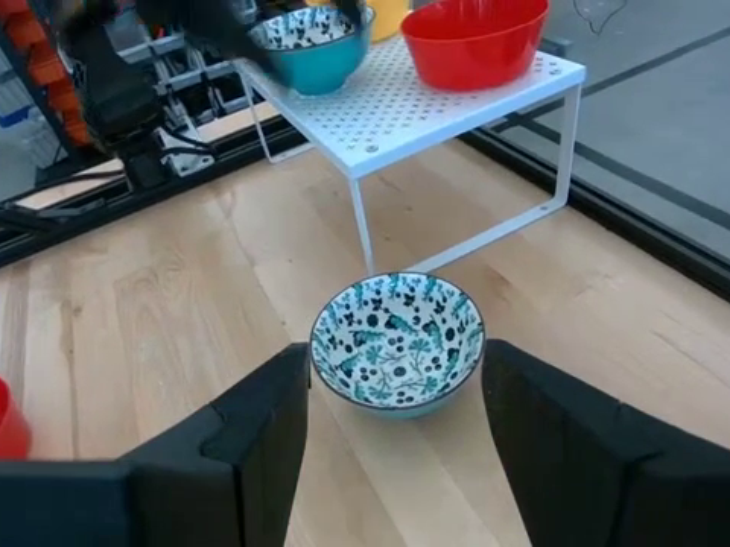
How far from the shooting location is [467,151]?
59.7 centimetres

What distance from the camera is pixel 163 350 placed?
438 millimetres

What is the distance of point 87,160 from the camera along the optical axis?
2600mm

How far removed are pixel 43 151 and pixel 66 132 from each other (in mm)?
235

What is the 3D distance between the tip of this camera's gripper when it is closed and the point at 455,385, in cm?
20.9

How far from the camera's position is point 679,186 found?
6.052ft

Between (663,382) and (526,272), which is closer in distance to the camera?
(663,382)

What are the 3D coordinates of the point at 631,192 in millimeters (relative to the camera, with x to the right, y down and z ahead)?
(987, -302, 1857)

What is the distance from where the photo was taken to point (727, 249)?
5.168 feet

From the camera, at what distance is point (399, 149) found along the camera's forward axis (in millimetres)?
364

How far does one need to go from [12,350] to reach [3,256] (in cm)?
17.5

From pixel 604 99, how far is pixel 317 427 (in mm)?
2548

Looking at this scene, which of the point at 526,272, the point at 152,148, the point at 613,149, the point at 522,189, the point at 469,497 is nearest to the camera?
the point at 469,497

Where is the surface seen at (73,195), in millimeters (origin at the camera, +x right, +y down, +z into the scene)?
(-418, -113, 686)

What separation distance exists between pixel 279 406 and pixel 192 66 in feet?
7.826

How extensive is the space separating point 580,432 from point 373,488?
27.4cm

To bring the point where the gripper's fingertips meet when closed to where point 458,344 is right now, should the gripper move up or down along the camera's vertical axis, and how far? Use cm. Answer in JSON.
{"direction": "down", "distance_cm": 3.0}

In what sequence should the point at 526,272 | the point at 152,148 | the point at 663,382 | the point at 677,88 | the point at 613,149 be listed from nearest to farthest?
the point at 663,382 < the point at 526,272 < the point at 152,148 < the point at 613,149 < the point at 677,88

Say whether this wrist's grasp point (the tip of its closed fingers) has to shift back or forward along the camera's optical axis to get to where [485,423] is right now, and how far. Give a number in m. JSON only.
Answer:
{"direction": "forward", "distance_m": 0.228}

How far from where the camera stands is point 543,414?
78 mm

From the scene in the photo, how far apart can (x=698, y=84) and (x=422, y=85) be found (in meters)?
2.556

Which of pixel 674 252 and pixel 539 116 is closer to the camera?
pixel 674 252

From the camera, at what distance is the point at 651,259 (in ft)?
1.389

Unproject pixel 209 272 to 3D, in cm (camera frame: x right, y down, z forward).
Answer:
(-16.4, -0.1, 50.9)

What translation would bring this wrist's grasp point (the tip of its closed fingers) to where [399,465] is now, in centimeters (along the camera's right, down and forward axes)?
(1.6, 10.8, 21.5)

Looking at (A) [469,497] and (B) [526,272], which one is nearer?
(A) [469,497]

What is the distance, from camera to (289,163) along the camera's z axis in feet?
2.135
